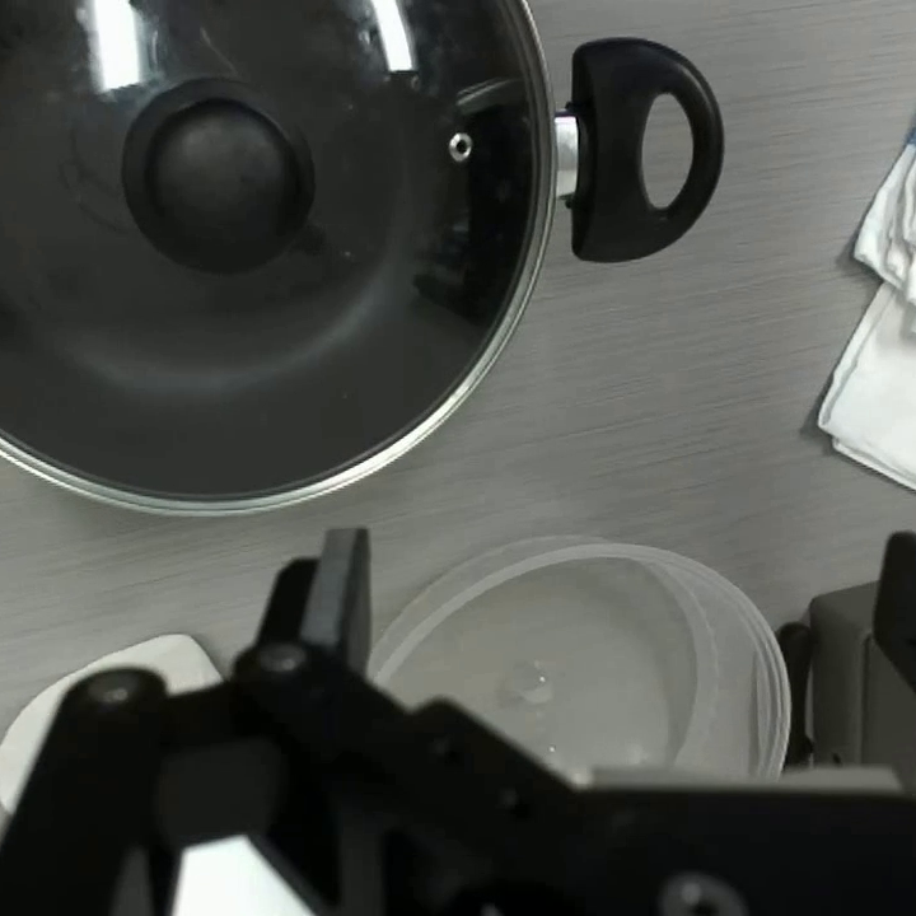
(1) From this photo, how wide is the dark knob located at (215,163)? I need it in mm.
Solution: roughly 56 millimeters
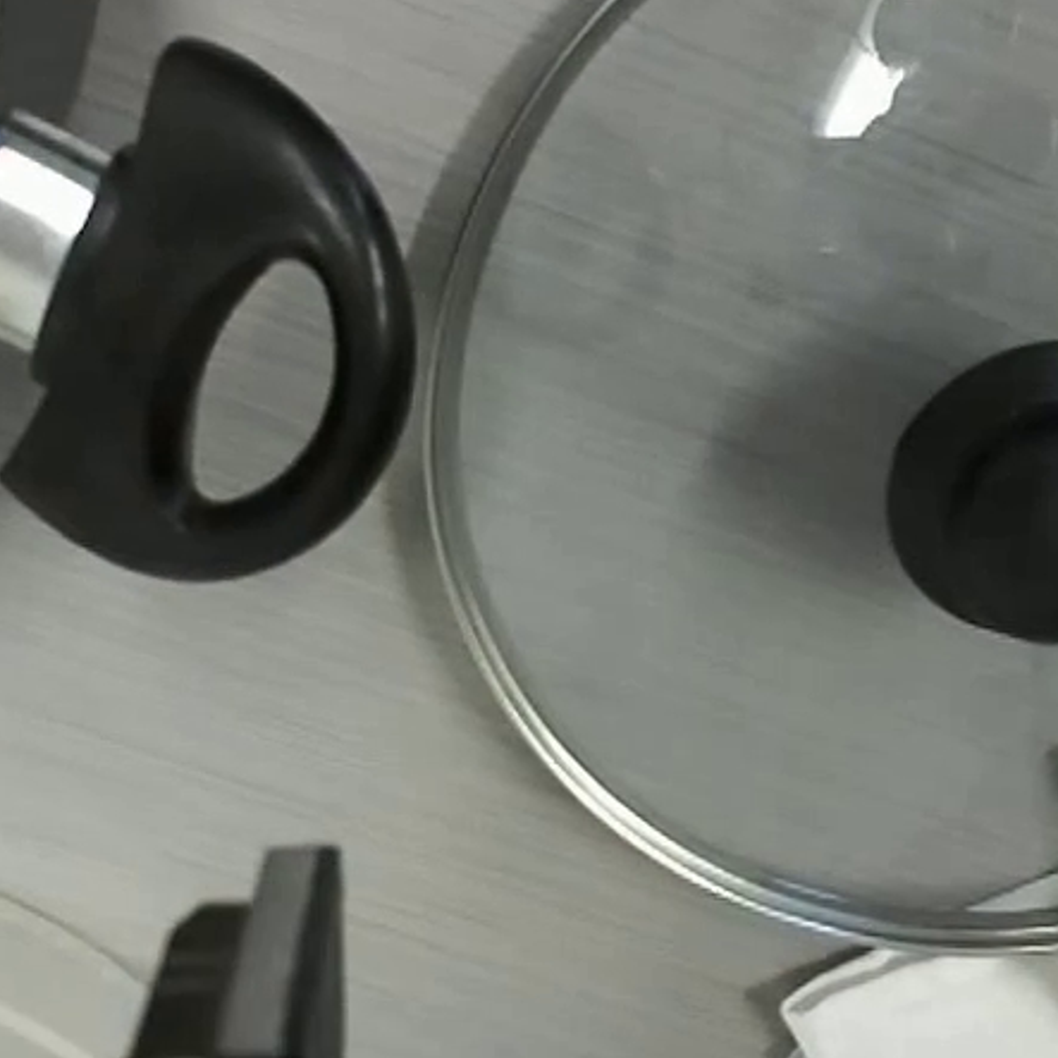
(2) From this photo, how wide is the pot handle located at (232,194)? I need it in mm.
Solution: roughly 55 millimeters
